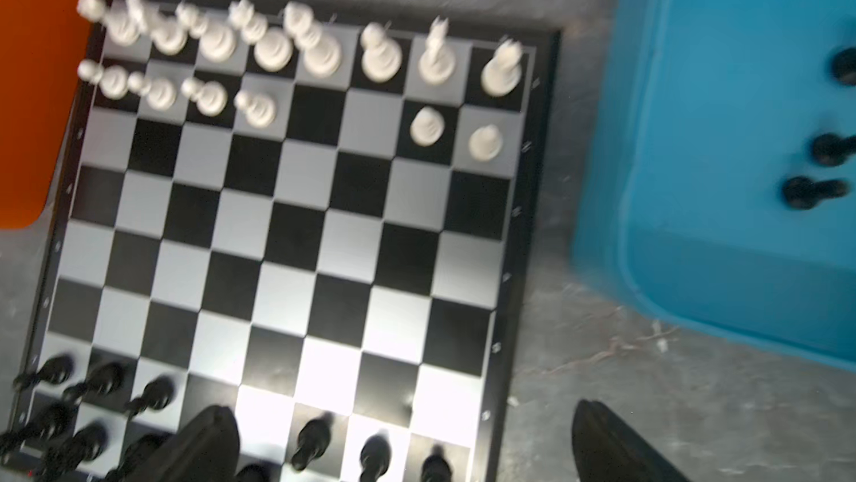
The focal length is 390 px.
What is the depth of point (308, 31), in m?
0.184
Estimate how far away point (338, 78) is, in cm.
21.2
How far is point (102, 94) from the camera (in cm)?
23.3
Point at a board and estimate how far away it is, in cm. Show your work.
Position in the image: (295, 266)
Opposite edges: (50, 233), (521, 304)
Size in the image = √((521 - 50)² + (304 - 233)²) = 476 px
Real size ≈ 27.5 cm
Depth = focal length × real size / size in the image = 390 × 27.5 / 476 = 22.5 cm
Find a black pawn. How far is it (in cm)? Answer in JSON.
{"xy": [803, 192], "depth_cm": 18.5}
